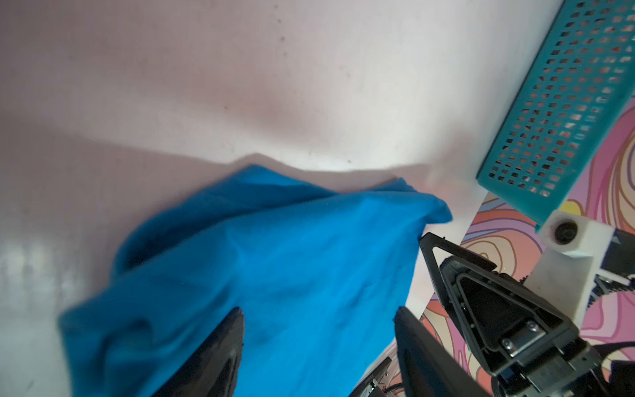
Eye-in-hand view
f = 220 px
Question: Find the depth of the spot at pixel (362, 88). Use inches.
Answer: Depth: 4.5 inches.

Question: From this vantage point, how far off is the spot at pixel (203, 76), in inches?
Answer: Its depth is about 2.8 inches.

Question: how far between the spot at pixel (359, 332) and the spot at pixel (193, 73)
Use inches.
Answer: approx 8.1 inches

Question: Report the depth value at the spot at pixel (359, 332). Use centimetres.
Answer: 19.2 centimetres, roughly.

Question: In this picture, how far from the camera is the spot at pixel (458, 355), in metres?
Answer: 0.610 metres.

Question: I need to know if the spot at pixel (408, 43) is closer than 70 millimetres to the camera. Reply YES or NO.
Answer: NO.

